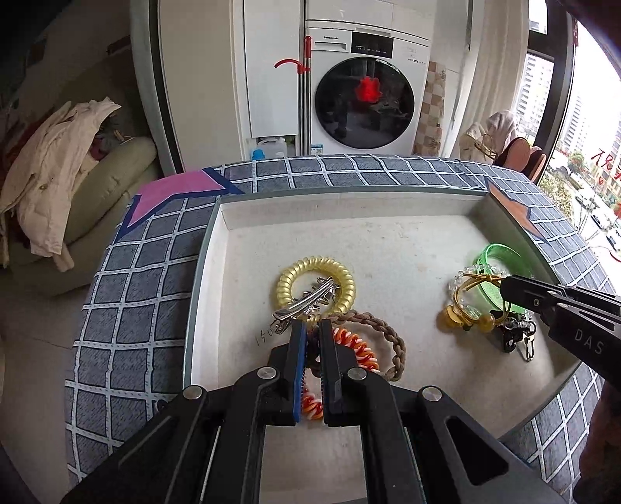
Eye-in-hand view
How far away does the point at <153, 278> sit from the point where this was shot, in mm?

175

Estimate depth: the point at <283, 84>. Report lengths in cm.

85.3

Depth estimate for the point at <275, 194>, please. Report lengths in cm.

19.3

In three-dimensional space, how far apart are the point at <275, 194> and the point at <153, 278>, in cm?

13.0

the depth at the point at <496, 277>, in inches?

5.9

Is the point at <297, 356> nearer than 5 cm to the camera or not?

Nope

